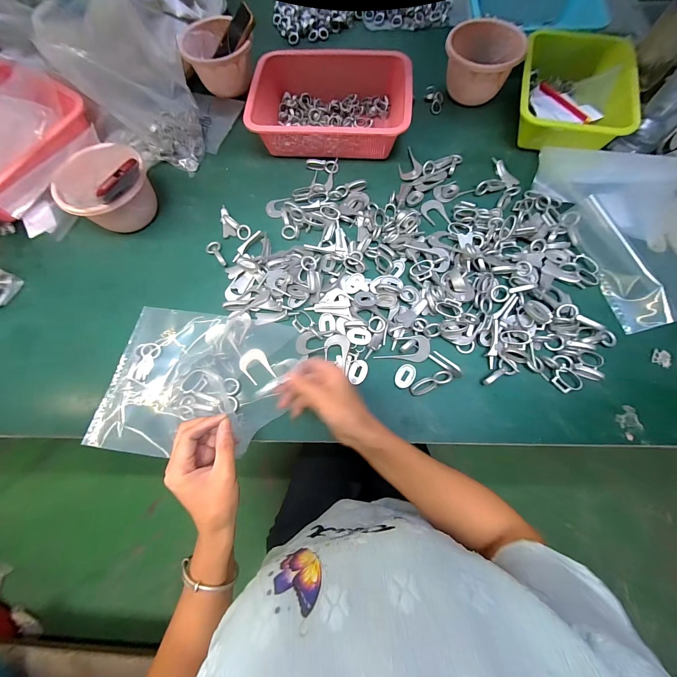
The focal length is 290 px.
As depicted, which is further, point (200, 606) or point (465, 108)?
point (465, 108)

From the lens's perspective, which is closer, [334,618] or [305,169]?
[334,618]

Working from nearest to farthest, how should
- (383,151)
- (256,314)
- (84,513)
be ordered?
(256,314) < (383,151) < (84,513)

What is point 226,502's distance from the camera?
0.933 feet

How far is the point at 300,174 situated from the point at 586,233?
0.535 meters

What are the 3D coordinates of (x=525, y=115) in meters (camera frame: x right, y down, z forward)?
(0.357, -0.425, 0.547)

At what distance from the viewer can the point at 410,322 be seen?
1.446 feet

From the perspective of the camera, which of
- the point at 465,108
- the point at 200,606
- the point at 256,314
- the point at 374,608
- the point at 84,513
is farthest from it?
the point at 84,513

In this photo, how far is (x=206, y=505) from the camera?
276 mm

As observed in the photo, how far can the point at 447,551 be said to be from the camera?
0.220m

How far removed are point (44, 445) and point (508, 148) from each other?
1.737 meters

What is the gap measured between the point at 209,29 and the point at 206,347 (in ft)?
2.390

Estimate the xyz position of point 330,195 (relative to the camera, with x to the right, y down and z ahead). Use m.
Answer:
(-0.015, -0.273, 0.550)

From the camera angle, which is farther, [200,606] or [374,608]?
[200,606]

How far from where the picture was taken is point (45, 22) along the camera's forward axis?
0.562m

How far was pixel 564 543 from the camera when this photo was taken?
102.1cm

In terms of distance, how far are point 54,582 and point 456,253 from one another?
1667 mm

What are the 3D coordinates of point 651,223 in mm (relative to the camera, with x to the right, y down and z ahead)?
(543, -200, 498)

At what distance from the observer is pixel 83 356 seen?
1.585ft

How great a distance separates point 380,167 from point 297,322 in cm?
37.1

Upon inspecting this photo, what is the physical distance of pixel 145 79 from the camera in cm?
62.1

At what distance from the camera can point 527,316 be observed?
439mm

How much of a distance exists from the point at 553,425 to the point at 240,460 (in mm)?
976
